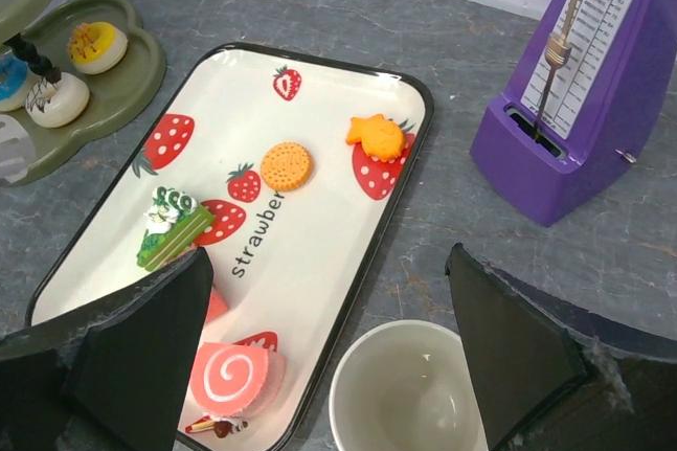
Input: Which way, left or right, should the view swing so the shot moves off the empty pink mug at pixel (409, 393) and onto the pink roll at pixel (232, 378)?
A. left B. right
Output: A
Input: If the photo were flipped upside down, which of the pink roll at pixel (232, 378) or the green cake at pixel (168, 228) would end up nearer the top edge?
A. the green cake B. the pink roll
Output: B
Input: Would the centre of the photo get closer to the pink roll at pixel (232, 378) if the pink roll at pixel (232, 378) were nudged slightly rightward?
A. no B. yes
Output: B
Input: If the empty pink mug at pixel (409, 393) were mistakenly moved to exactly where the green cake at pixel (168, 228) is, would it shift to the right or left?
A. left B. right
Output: A
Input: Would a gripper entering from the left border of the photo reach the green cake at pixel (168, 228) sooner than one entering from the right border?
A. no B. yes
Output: B
